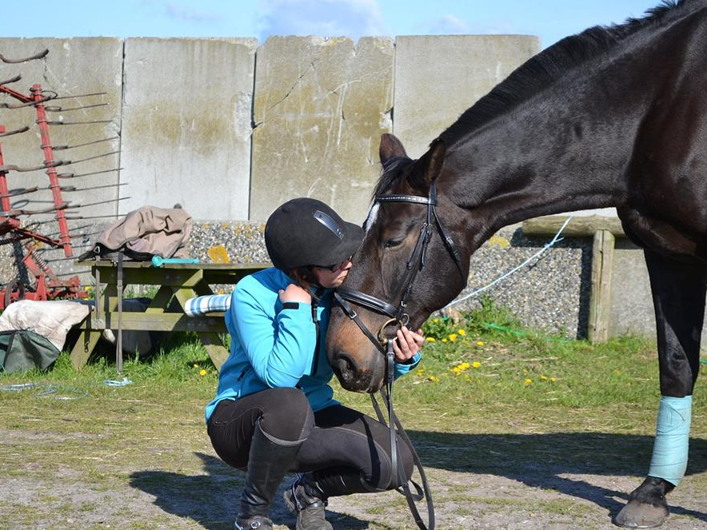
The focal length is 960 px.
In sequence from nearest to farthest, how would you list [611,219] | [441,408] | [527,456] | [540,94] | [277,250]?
[277,250] < [540,94] < [527,456] < [441,408] < [611,219]

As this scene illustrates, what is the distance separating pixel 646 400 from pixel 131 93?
5.78 metres

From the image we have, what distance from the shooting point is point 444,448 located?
16.9ft

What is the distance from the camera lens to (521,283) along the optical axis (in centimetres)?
871

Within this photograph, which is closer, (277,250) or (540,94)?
(277,250)

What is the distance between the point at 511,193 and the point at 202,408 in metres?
3.29

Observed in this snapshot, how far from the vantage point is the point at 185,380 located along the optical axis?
7246 mm

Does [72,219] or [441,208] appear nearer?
[441,208]

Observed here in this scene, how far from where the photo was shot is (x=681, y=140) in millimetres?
3617

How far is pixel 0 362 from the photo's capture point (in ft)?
24.0

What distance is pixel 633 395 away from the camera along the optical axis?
6826 millimetres

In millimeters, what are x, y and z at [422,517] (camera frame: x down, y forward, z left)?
(995, 3772, -272)

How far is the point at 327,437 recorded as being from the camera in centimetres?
334

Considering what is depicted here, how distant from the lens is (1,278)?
9.44 m

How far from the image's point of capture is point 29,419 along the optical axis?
5.74 m

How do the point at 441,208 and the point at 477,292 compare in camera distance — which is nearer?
the point at 441,208

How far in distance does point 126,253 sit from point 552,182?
464cm

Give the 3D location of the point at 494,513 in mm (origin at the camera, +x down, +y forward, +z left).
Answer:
(998, 3854, -566)

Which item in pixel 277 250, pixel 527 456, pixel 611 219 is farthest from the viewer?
pixel 611 219

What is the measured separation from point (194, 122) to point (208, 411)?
6454mm

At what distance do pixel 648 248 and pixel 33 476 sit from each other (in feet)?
9.44

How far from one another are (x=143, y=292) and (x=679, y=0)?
19.5 feet

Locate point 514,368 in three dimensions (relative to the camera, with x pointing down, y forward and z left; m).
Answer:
(0.83, 7.76, -1.30)
